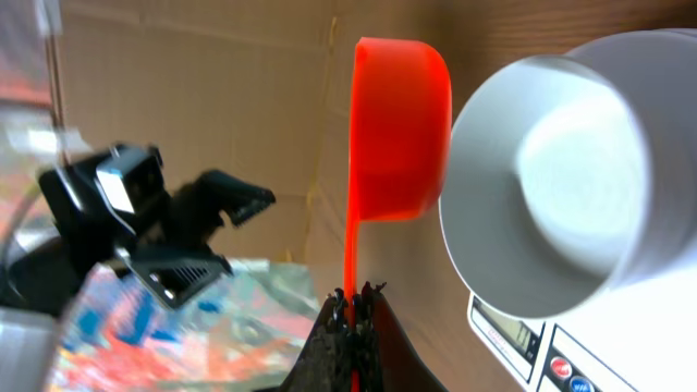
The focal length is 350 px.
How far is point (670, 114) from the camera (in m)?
0.143
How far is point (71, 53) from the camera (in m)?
0.748
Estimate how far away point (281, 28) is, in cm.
84.6
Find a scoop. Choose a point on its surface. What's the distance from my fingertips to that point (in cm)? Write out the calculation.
Where the fingertips would meet: pixel (344, 323), depth ≈ 9.5 cm
Scoop: pixel (400, 101), depth ≈ 9.8 cm
Ahead = object depth − fingertip depth = 9.8 − 9.5 = 0.3 cm
Right of the fingertips ≈ 1.5 cm
Down from the fingertips ≈ -6.0 cm
Total distance = √(ahead² + right² + down²) = √(0.3² + 1.5² + (-6.0)²) = 6.2 cm
